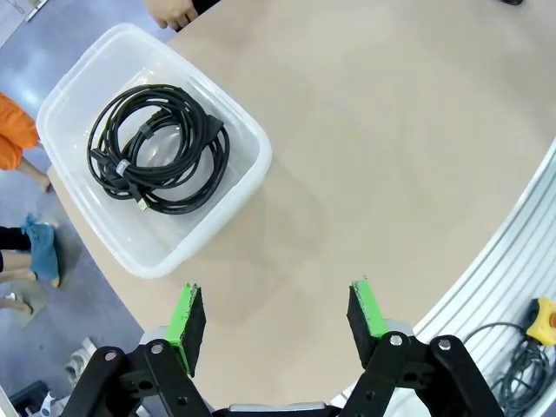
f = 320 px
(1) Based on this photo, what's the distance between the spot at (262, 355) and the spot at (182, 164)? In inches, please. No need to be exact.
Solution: 11 inches
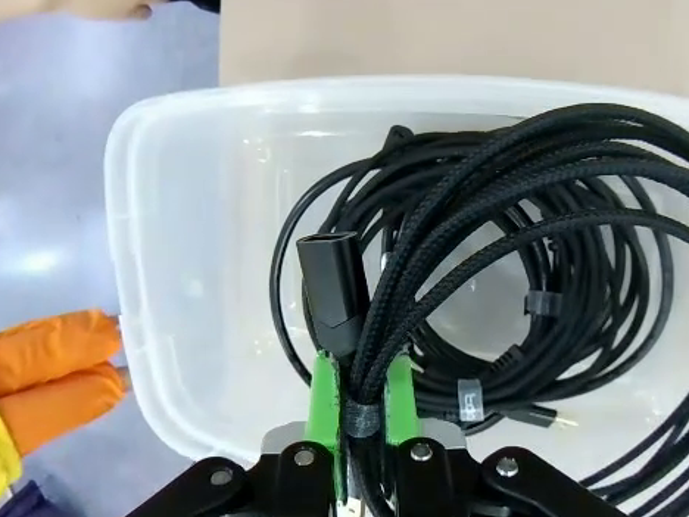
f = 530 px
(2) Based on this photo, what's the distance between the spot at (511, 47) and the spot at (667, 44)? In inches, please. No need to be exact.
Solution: 4 inches
